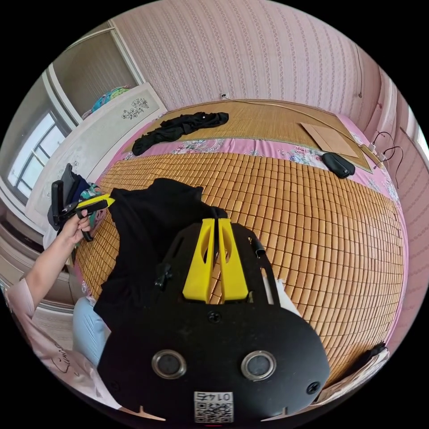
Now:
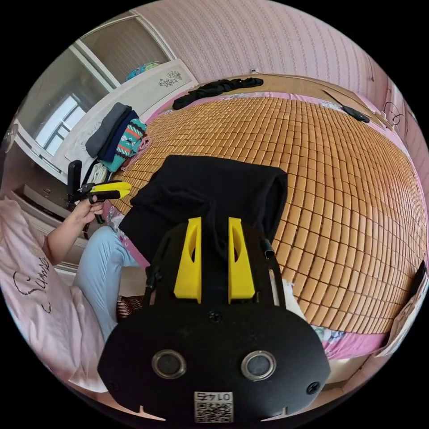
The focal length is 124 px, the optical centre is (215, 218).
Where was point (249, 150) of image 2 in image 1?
hidden
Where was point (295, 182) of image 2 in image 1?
hidden
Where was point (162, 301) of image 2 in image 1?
on the gripper
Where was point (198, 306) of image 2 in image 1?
on the gripper
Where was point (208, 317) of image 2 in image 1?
on the gripper
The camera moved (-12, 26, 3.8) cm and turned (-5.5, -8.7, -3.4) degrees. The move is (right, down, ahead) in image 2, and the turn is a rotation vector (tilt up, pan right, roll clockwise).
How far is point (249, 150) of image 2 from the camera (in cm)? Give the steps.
Match in image 1: hidden, so can't triangulate
Estimated depth ≈ 29.0 cm
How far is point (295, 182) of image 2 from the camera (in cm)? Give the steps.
Match in image 1: hidden, so can't triangulate
Estimated depth ≈ 21.0 cm
